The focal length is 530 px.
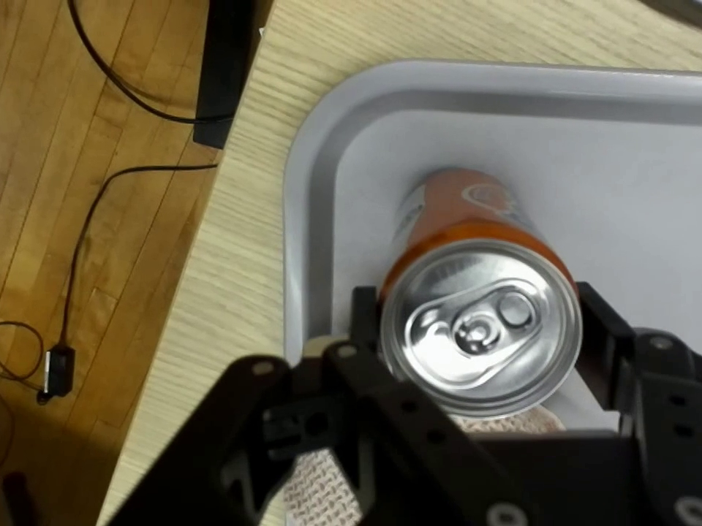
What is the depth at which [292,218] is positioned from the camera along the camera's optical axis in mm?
235

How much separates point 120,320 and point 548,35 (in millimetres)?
1119

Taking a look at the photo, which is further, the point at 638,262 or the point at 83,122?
the point at 83,122

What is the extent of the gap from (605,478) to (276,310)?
0.203 meters

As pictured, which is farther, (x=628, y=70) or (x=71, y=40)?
(x=71, y=40)

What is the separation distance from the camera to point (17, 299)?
1.171 metres

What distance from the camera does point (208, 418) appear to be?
0.100 meters

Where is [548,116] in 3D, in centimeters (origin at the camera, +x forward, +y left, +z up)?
(21.8, -8.2, 6.1)

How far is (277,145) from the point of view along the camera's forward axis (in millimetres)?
244

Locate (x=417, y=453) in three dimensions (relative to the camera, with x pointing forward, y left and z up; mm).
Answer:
(80, -10, -29)

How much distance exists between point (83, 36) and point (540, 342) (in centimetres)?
106.0

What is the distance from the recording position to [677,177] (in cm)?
22.0

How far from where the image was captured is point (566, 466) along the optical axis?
8.7 cm

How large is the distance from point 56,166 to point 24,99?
0.130 meters

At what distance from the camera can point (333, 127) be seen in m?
0.222

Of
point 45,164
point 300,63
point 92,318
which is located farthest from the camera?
point 92,318

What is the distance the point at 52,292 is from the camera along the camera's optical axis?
115.3 cm

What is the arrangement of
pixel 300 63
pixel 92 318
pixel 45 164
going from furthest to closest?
pixel 92 318
pixel 45 164
pixel 300 63

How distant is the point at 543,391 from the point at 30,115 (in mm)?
1141

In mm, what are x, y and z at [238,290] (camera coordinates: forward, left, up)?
(270, 56, -14)

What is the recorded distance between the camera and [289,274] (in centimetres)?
24.4

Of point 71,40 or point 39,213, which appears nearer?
point 71,40

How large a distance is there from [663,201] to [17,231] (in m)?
1.206
